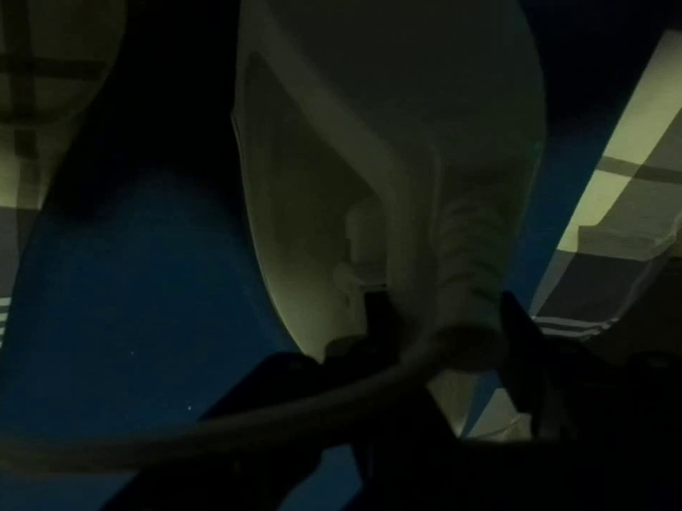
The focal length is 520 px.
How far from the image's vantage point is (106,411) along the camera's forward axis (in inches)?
13.41

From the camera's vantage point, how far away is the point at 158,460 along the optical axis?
92mm

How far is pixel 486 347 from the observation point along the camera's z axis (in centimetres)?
12.0

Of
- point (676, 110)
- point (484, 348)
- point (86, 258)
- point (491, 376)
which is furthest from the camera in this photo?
point (491, 376)

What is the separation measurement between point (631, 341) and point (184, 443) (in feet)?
6.274

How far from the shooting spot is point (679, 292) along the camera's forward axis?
159.5 centimetres

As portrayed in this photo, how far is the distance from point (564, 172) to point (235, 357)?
0.230 metres

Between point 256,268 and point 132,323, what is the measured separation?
0.079 metres

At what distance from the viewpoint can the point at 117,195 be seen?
255 mm

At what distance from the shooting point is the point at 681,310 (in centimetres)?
166.1

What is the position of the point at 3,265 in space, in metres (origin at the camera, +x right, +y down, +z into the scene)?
(-0.171, 0.005, 0.267)

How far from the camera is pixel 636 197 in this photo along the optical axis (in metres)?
0.335

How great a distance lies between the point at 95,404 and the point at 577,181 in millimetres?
328

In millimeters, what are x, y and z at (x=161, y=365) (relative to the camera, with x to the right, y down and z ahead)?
(-113, 69, 328)

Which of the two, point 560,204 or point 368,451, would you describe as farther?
point 560,204

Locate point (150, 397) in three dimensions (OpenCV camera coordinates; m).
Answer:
(-0.124, 0.093, 0.342)

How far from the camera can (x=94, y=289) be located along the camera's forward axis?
0.285 meters

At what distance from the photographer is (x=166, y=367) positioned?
330 mm

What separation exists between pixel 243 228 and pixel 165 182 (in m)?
0.047

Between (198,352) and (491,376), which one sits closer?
(198,352)

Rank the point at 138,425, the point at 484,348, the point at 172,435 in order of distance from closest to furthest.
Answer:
the point at 172,435, the point at 484,348, the point at 138,425

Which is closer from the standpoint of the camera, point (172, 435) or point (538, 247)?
point (172, 435)

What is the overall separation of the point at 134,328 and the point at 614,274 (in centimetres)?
33.3
